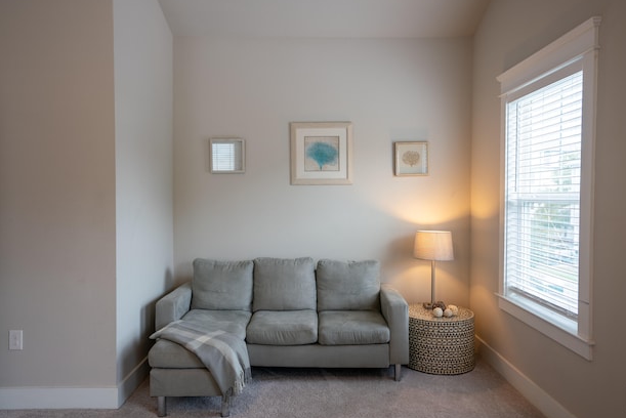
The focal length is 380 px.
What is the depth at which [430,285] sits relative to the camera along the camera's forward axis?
364 cm

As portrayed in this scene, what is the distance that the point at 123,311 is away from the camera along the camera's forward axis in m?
2.65

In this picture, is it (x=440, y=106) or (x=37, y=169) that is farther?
(x=440, y=106)

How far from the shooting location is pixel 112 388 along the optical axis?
2.56m

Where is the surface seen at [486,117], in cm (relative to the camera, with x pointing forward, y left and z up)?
(328, -148, 79)

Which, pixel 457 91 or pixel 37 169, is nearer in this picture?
pixel 37 169

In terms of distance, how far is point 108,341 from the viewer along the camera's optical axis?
8.40 ft

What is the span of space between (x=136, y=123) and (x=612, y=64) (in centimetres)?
297

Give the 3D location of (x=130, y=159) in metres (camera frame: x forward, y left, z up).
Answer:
(2.75, 1.32, 0.36)

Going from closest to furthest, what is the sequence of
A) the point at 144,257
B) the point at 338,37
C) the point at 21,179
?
the point at 21,179, the point at 144,257, the point at 338,37

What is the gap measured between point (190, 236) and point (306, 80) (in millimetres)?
1850

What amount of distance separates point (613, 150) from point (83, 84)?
313cm

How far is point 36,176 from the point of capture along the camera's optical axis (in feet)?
8.30

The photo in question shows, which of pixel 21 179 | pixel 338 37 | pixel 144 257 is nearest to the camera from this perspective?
pixel 21 179

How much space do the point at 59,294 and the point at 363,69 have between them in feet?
10.1

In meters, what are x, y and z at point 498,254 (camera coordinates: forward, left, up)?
(3.04, -1.47, -0.36)

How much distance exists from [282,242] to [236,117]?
127 cm

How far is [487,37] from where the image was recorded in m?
3.27

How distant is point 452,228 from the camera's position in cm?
362

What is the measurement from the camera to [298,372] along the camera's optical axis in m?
3.06

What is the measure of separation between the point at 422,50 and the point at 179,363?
10.9 feet

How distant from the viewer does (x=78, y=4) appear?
8.19ft

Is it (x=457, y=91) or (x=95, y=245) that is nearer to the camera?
(x=95, y=245)
